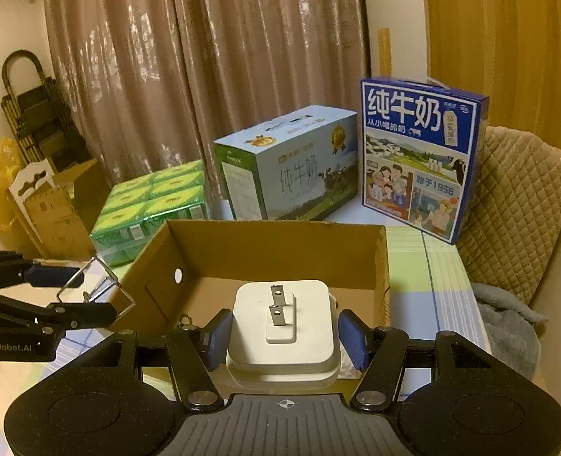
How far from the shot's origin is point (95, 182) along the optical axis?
1091mm

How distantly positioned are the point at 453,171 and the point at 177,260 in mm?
491

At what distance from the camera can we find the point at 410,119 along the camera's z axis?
431 millimetres

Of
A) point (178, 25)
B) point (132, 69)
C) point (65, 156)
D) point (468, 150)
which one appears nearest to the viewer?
point (468, 150)

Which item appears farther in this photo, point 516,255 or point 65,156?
point 65,156

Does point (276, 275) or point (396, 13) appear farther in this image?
point (396, 13)

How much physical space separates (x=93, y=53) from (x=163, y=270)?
162.6cm

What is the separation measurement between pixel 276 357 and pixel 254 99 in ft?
4.745

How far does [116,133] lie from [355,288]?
1.707 metres

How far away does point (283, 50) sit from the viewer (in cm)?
116.8

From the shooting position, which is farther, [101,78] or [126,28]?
[101,78]

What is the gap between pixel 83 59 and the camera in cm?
121.1

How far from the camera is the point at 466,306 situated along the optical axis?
369 millimetres

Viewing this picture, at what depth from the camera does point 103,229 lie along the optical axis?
0.517 meters

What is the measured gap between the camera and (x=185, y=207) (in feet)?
1.755

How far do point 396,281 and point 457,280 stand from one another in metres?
0.112

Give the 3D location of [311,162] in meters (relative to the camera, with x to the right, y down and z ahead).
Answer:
(0.054, -0.119, 0.507)

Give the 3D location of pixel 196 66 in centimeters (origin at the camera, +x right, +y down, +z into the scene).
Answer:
(-40.3, -78.0, 118.0)

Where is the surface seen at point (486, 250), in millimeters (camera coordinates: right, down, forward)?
(508, 47, 577)

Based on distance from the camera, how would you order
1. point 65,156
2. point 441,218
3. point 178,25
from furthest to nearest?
point 65,156, point 178,25, point 441,218

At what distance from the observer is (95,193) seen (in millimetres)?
1101

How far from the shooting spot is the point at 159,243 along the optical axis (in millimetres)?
416

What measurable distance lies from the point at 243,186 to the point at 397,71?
0.576 meters
